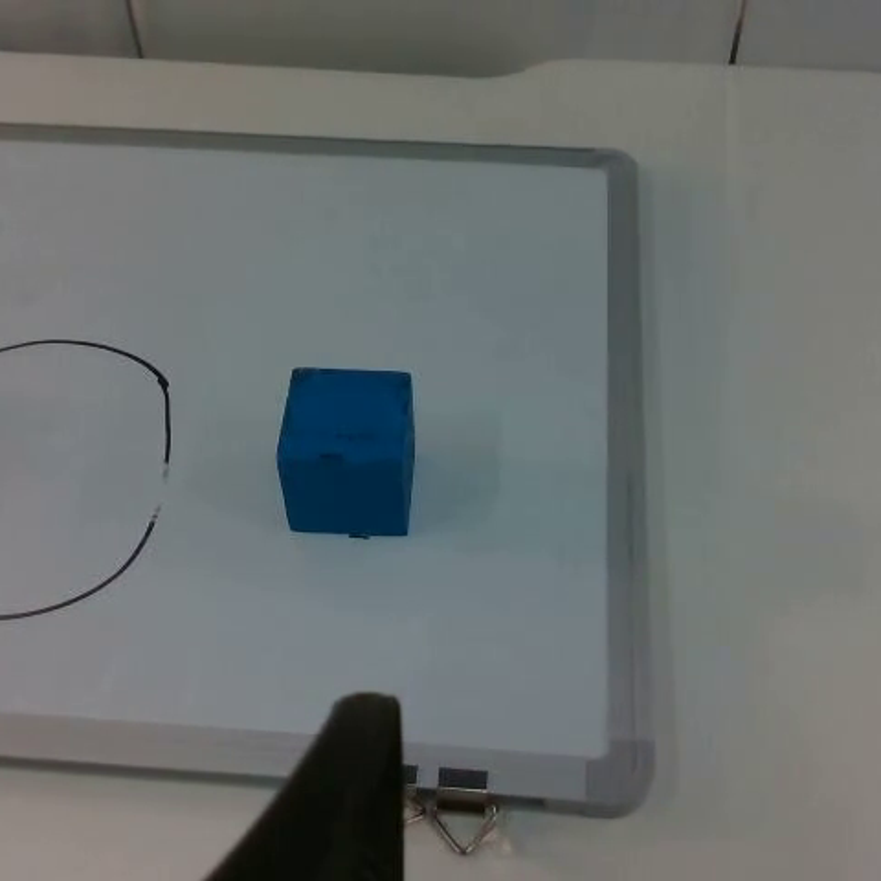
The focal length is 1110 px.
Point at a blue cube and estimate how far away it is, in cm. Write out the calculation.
Location: (347, 454)
Endpoints: (343, 534), (348, 369)
Size in the image = √((348 - 343)² + (534 - 369)²) = 165 px
Physical size ≈ 6.8 cm
Depth = focal length · physical size / size in the image = 1110 · 6.8 / 165 = 45.7 cm
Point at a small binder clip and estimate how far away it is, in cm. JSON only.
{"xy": [461, 823], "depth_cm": 39.4}
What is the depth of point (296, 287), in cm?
56.9
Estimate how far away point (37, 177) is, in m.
0.632
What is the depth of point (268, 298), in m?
0.563
